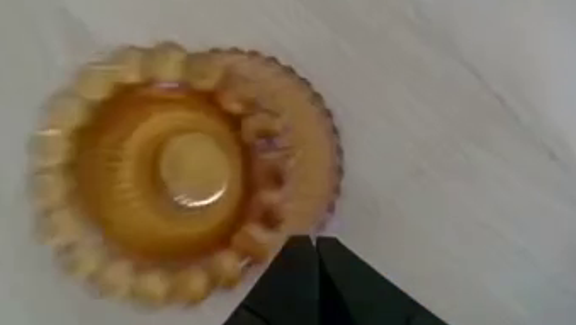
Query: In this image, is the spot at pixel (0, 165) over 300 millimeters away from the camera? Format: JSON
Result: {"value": false}
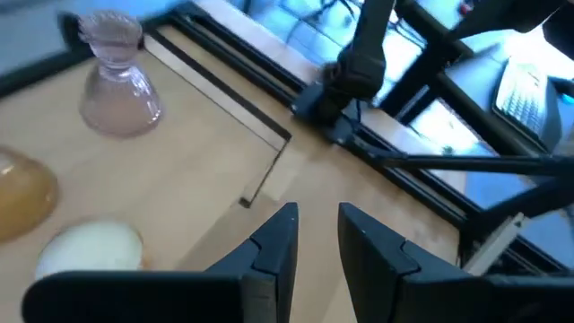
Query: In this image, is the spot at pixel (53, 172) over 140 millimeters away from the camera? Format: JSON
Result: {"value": true}
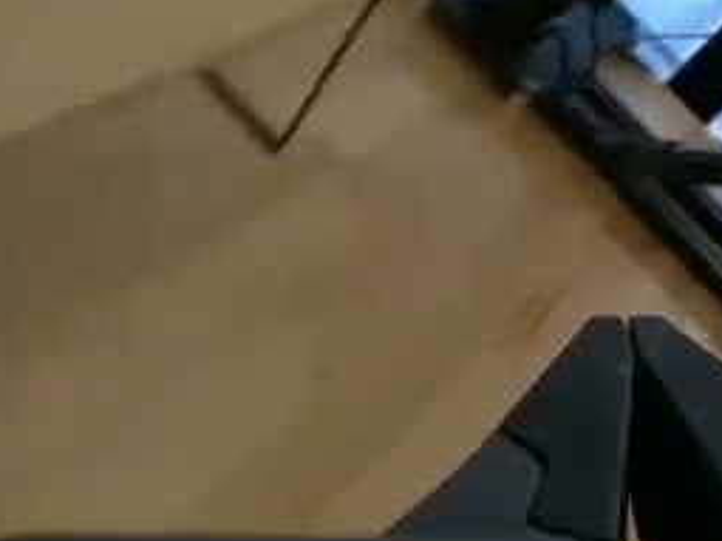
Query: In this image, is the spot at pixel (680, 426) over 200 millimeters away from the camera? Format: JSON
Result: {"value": false}
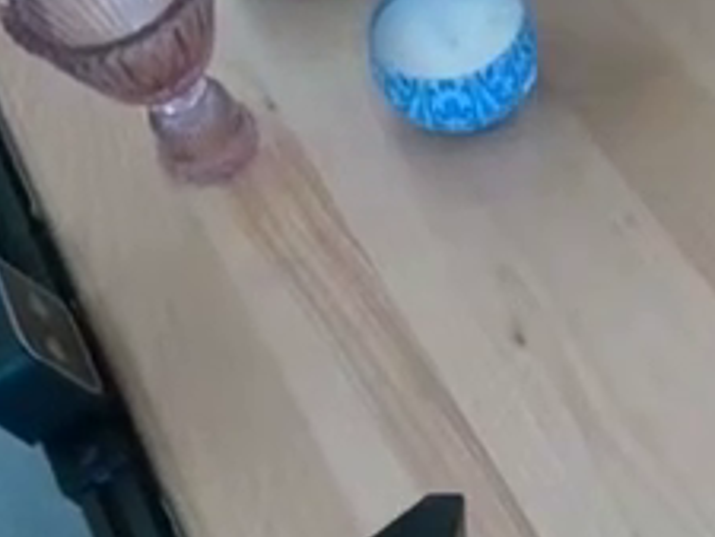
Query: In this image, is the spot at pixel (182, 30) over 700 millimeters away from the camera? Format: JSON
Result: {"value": false}
